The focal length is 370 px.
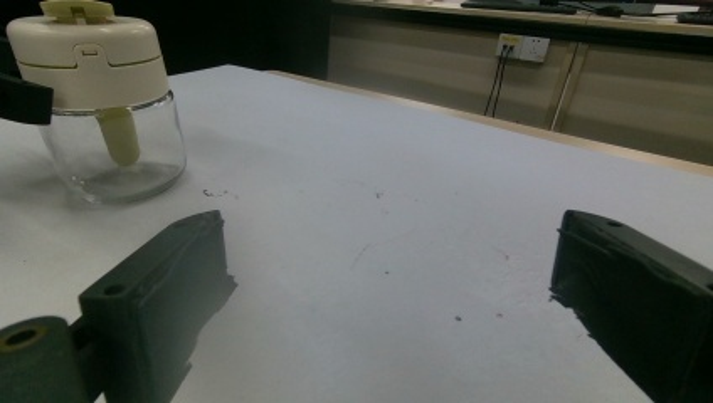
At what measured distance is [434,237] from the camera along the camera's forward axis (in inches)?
9.46

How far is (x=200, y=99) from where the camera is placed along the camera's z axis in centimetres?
47.8

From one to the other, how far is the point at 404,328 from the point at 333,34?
168.8 centimetres

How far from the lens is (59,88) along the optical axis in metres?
0.212

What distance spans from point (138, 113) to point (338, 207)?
0.483ft

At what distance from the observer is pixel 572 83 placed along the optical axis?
1.285 metres

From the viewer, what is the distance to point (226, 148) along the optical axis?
0.350m

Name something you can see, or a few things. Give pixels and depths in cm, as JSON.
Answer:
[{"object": "jar", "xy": [105, 109], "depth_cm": 22.6}]

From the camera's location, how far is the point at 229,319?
177mm

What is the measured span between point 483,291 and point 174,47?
94.6cm

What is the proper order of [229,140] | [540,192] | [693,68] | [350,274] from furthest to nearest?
[693,68] > [229,140] > [540,192] > [350,274]

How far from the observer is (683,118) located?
3.835 ft

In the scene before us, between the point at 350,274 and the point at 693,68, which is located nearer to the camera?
the point at 350,274

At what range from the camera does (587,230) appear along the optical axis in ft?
0.250

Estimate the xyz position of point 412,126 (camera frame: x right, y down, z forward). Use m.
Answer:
(0.065, -0.085, 0.420)

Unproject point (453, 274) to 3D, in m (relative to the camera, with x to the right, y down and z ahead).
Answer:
(0.056, 0.042, 0.211)

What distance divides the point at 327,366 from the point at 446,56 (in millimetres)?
1495

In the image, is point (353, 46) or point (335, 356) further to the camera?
point (353, 46)
